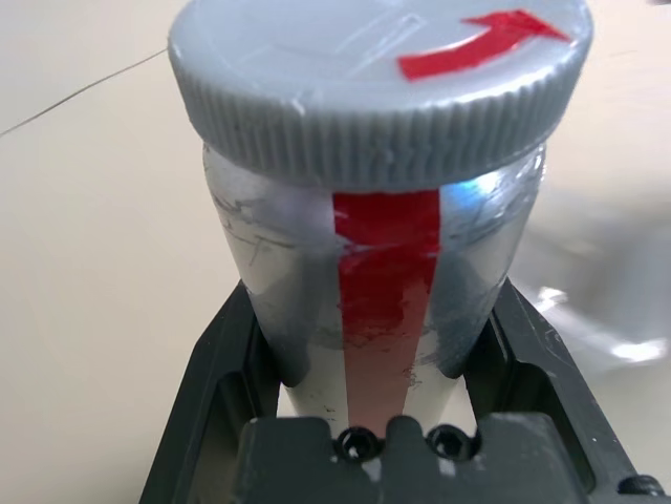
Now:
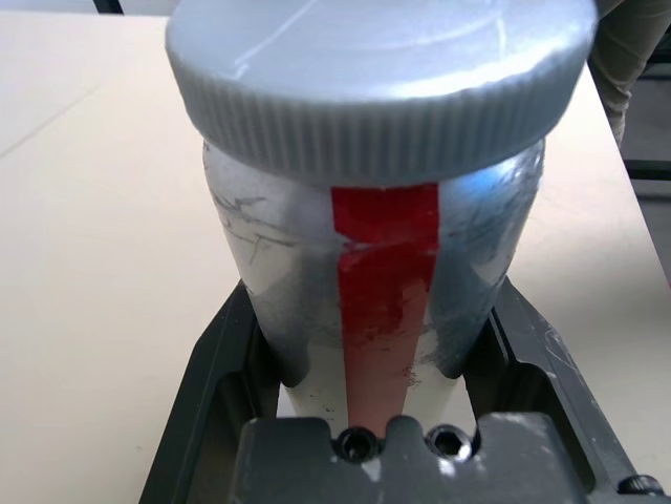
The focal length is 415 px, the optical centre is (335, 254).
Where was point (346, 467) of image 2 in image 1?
on the gripper
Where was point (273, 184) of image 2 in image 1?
moved
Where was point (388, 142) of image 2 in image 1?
moved
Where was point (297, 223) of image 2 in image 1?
moved
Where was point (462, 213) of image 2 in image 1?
moved
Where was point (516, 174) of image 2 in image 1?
on the gripper
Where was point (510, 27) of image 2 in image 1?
moved
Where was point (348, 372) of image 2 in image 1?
on the gripper
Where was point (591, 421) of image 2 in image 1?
on the gripper
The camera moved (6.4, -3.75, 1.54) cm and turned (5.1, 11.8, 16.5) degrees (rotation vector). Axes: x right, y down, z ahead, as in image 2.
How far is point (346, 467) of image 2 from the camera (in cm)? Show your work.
Match in image 1: it moves with the camera, so can't triangulate
Depth ≈ 5.7 cm
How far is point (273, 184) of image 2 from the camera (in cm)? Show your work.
Match in image 1: it moved, so can't triangulate
Depth ≈ 5.5 cm
